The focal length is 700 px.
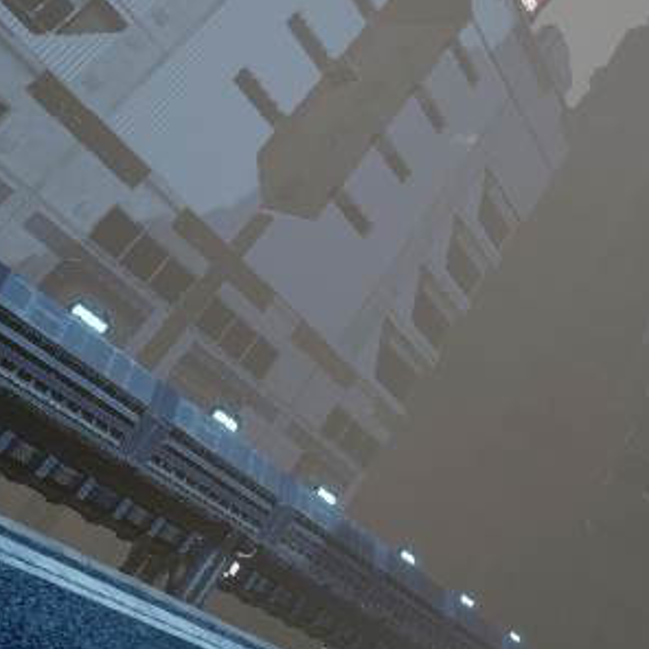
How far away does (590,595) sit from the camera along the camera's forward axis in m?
56.2

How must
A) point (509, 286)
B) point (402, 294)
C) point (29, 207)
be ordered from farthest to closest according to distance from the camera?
point (509, 286) > point (402, 294) > point (29, 207)

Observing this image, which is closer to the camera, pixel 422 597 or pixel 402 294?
pixel 422 597

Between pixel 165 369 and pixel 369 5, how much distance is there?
102 ft

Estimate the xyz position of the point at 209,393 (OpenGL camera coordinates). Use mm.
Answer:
(-7901, -4414, -52617)

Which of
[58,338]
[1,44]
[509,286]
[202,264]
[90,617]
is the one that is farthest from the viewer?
[509,286]

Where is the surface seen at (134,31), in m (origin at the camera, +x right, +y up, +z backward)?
(-11.51, 18.00, -41.78)

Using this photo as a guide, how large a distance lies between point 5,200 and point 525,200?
48.7m

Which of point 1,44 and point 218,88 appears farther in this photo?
point 218,88

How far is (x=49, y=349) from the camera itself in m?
18.1

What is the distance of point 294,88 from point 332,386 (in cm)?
2451

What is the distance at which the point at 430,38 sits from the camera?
6044 cm

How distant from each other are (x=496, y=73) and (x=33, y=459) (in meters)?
56.1

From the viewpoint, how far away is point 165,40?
141 ft

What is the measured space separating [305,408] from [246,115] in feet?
78.7

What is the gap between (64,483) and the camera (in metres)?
19.8

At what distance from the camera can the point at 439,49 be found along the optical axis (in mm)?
58488

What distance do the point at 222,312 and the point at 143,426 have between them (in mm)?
31907

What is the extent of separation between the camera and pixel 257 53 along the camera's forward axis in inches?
1853

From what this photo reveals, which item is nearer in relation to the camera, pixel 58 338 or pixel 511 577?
pixel 58 338

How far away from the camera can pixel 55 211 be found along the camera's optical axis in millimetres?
42208

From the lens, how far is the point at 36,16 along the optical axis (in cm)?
3898

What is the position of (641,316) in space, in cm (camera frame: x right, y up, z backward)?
(3057, 91, -6551)
